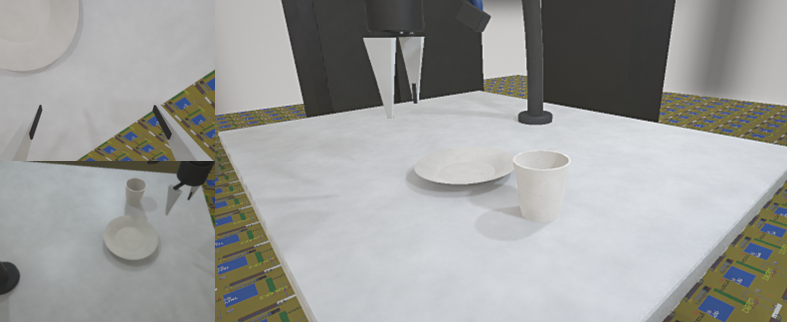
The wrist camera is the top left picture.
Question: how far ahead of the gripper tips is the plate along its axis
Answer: 126 millimeters

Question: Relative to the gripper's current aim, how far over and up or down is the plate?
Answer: left by 102 millimeters and up by 43 millimeters

